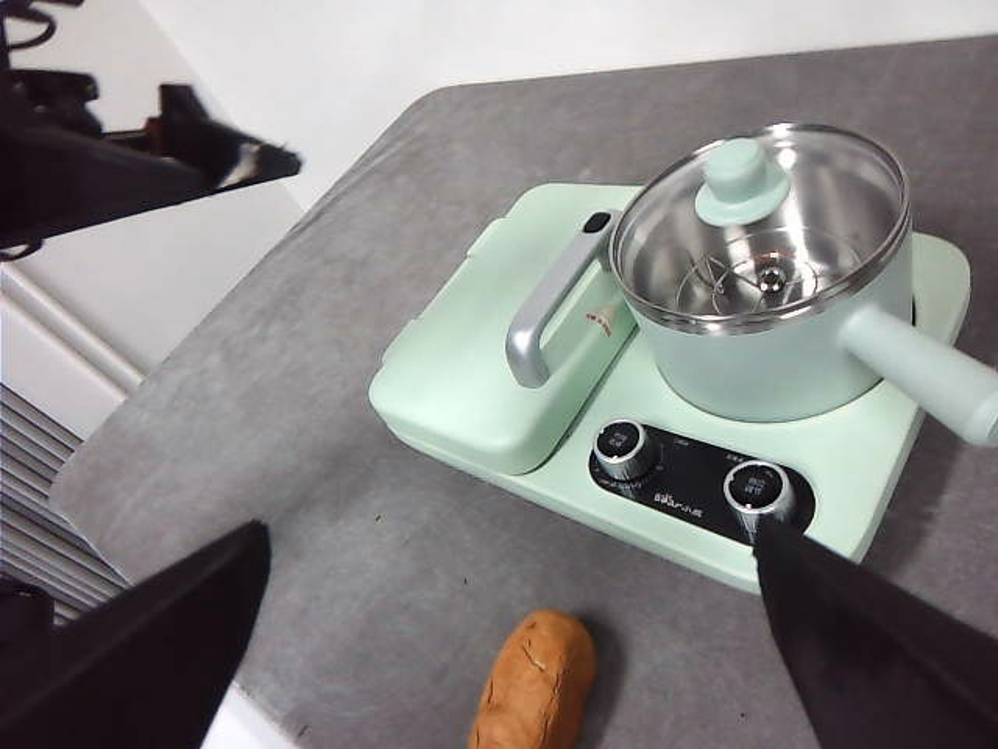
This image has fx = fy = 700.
If the camera image were flipped horizontally, on which side of the potato would the lid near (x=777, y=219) appear, left or right?
left
When pixel columns are numbered from the right, which object has the smaller column index, the potato or the lid?
the lid
